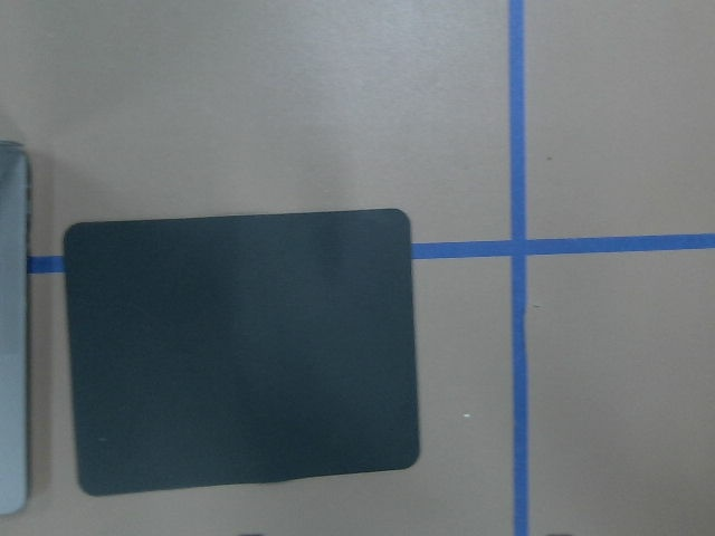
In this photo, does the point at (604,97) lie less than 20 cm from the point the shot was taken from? No.
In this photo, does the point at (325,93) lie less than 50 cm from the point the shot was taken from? Yes.
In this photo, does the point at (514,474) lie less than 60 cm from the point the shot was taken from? Yes.
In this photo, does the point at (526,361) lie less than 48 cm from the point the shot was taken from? Yes.
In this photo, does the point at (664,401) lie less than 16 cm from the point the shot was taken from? No.
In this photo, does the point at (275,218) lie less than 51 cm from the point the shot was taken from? Yes.
